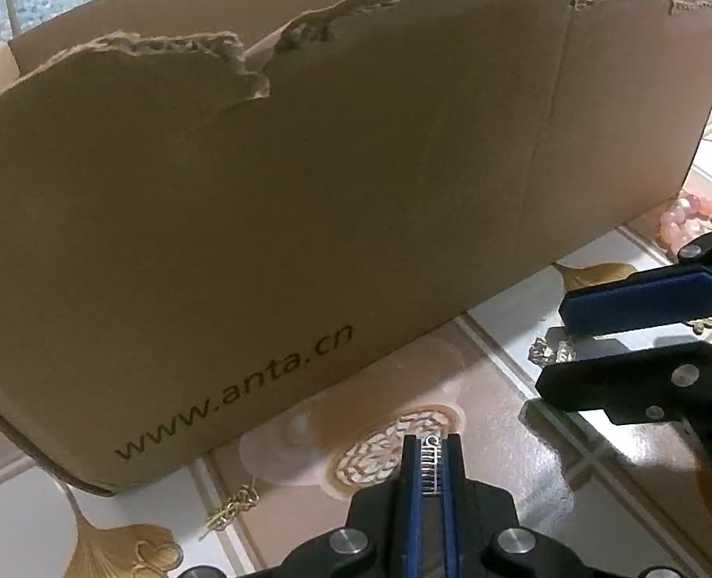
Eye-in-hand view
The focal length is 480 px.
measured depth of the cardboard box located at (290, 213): 9.7 cm
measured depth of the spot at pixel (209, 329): 10.5 cm
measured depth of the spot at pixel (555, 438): 12.5 cm
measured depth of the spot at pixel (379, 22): 7.7 cm
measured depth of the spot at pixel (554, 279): 17.1 cm
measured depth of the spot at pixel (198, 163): 7.8 cm
